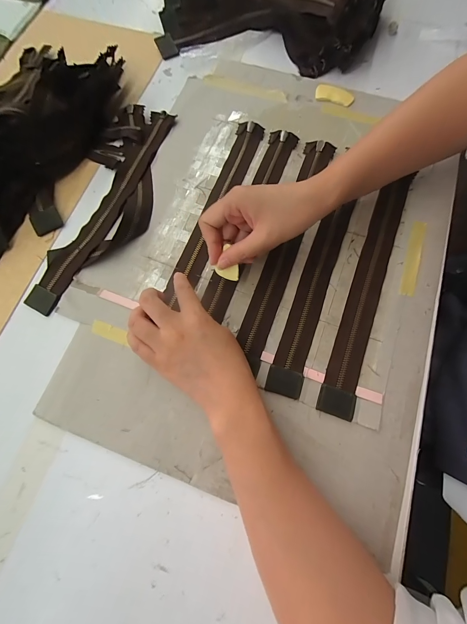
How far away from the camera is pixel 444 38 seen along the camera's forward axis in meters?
0.40

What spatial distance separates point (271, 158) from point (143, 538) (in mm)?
448

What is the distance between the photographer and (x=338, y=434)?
26.0cm

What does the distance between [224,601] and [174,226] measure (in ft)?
1.25

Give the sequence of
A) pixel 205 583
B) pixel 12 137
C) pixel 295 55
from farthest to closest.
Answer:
pixel 295 55, pixel 12 137, pixel 205 583

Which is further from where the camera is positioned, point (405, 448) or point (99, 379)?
point (99, 379)

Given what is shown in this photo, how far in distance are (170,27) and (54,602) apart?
71.5 centimetres

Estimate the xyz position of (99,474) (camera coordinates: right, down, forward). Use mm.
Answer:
(-131, 159, 261)

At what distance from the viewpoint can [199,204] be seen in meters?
0.34

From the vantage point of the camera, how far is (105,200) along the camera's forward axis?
34.6 cm

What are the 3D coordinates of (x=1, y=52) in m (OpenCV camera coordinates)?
(-0.361, -0.403, 0.414)

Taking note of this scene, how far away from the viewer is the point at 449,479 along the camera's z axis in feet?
0.81

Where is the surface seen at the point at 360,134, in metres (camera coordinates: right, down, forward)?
(0.170, -0.236, 0.356)

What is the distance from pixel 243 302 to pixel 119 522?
0.808 ft

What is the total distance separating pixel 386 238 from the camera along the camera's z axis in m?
0.32

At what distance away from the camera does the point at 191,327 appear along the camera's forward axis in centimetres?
24.3

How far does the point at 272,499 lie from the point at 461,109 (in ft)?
1.28

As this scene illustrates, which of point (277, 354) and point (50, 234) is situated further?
point (50, 234)

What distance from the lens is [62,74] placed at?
1.078 feet

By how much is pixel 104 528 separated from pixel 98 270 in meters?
0.26

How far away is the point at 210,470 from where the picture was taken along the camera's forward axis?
25.5cm

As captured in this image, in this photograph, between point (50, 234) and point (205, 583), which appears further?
point (50, 234)

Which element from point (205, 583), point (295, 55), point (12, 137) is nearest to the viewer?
point (205, 583)
